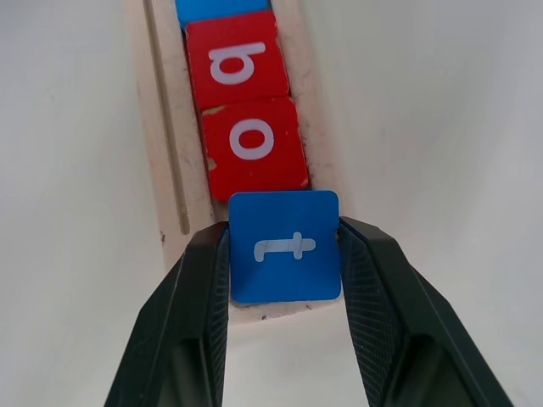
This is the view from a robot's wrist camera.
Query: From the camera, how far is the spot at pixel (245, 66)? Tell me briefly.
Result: 10.7 cm.
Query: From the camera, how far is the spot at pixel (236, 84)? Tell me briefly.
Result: 10.6 cm.
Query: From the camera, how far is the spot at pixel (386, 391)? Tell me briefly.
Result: 6.4 cm.
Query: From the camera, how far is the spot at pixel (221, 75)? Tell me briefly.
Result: 10.7 cm.
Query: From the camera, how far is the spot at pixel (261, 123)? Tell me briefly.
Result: 10.4 cm.
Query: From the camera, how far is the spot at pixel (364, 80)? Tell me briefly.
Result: 13.0 cm.
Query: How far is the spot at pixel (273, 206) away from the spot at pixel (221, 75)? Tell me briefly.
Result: They're about 4.6 cm apart.
